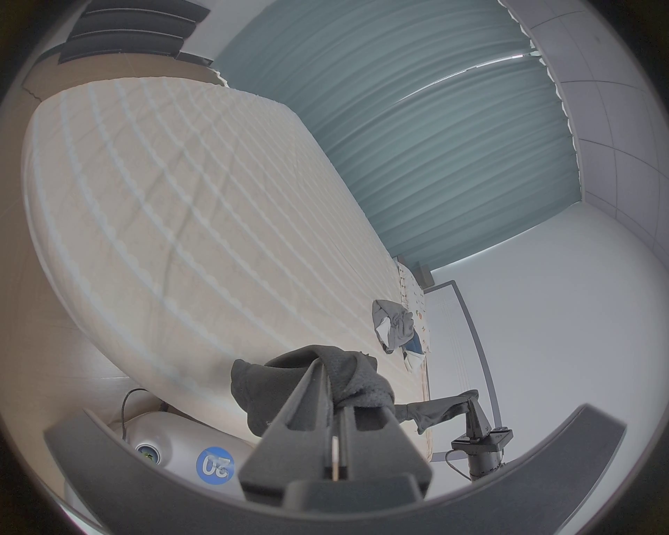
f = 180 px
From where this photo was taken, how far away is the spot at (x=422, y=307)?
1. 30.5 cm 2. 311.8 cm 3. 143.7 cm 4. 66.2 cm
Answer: 3
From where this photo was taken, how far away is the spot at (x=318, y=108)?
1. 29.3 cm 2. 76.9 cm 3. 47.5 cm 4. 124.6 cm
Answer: 4
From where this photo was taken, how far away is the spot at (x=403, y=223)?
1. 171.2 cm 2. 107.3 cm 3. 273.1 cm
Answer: 1
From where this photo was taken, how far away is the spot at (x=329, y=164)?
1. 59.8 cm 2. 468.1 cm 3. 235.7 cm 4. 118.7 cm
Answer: 4
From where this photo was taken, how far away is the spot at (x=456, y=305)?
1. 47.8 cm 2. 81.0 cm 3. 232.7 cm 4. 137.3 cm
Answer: 4
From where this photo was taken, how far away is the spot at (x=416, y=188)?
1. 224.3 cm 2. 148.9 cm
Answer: 2
